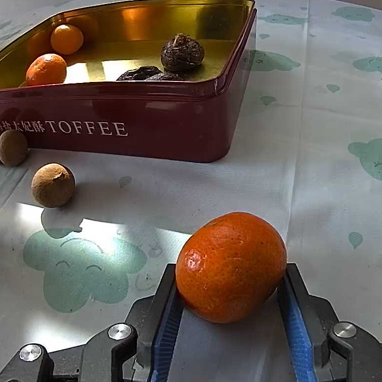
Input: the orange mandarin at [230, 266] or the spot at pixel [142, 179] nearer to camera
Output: The orange mandarin at [230, 266].
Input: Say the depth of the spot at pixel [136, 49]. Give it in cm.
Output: 29.3 centimetres.
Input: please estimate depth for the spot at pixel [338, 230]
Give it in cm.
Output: 13.5 centimetres.
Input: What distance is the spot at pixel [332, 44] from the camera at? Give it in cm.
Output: 27.4 centimetres.
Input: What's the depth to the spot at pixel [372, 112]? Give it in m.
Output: 0.193 metres.
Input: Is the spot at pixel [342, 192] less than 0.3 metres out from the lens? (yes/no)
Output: Yes.
